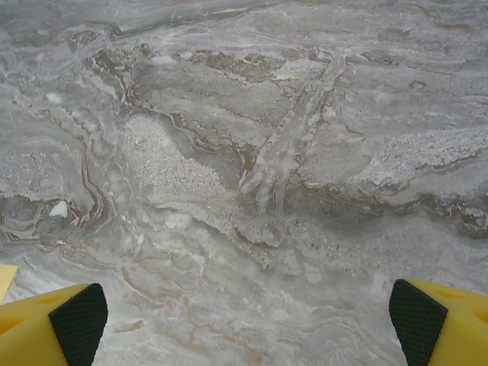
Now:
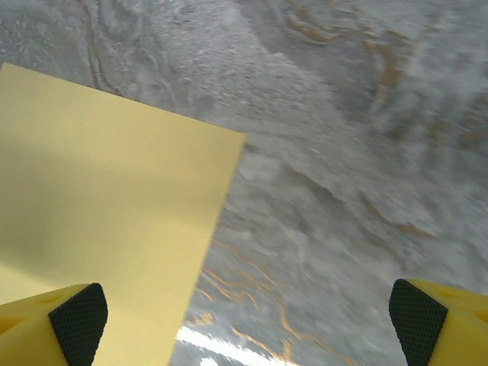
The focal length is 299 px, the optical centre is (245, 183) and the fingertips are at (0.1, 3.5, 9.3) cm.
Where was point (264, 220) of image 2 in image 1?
[180, 251]
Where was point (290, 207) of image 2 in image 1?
[195, 242]
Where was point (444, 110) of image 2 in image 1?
[276, 179]
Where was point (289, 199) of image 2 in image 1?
[195, 237]
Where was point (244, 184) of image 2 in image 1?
[168, 231]
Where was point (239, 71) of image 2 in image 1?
[169, 169]
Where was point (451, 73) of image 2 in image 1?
[278, 161]
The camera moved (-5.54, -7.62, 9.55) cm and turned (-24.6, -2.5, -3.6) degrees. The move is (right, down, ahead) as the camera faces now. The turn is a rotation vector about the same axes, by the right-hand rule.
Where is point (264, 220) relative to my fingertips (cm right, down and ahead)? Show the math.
Same point in image 1: (180, 251)
Lens distortion: small
Corrected for the turn = (180, 251) rotated by (24.6, 2.5, 3.6) degrees = (194, 117)
Disparity in y = 117 - 220 = -103 px
Pixels from centre = 117 - 183 = -66 px
Depth = (focal length · move down - pixels from centre · move ahead) / disparity = (299 · (-7.62) - (-66) · 9.55) / (-103) = (-2278.38 - (-630.3)) / (-103) = -1648.08 / (-103) = 16.0 cm
Right of the camera = (x - centre x) · depth / focal length = (264 - 245) · 16.0 / 299 = 1.0 cm
Down from the camera = (y - centre y) · depth / focal length = (220 - 183) · 16.0 / 299 = 2.0 cm
Offset = (right, down, depth) - fingertips = (1.0, 2.0, 16.0) - (0.1, 3.5, 9.3) = (0.9, -1.5, 6.7) cm
Between the fingers? no
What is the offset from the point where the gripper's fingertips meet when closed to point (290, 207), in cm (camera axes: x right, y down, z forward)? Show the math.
Same point in image 1: (195, 242)
Lens distortion: small
Corrected for the turn = (195, 242) rotated by (24.6, 2.5, 3.6) degrees = (209, 109)
Disparity in y = 109 - 207 = -98 px
Pixels from centre = 109 - 183 = -74 px
Depth = (focal length · move down - pixels from centre · move ahead) / disparity = (299 · (-7.62) - (-74) · 9.55) / (-98) = (-2278.38 - (-706.7)) / (-98) = -1571.68 / (-98) = 16.0 cm
Right of the camera = (x - centre x) · depth / focal length = (290 - 245) · 16.0 / 299 = 2.4 cm
Down from the camera = (y - centre y) · depth / focal length = (207 - 183) · 16.0 / 299 = 1.3 cm
Offset = (right, down, depth) - fingertips = (2.4, 1.3, 16.0) - (0.1, 3.5, 9.3) = (2.3, -2.2, 6.7) cm
Between the fingers? no
